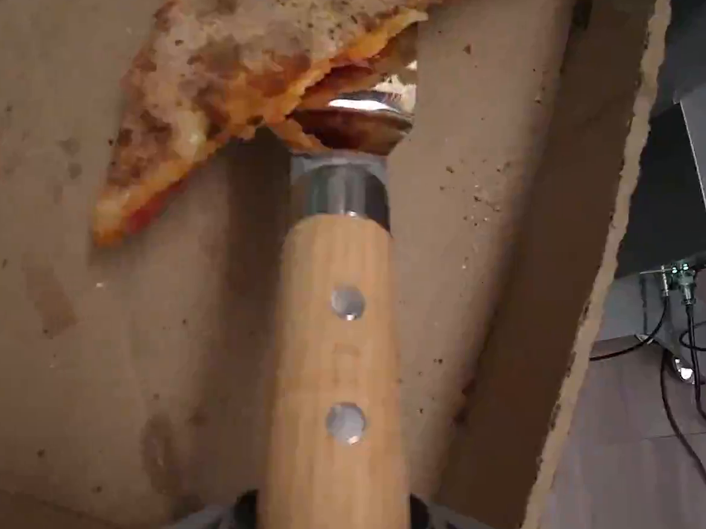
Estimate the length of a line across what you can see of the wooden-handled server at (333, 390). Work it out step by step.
True span ≈ 2.6 cm
Edges: (272, 390), (400, 392)
Apparent span = sqrt((400 - 272)^2 + (392 - 390)^2) = 128 px
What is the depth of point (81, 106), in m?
0.169
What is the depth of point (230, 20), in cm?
14.6
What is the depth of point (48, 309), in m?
0.163
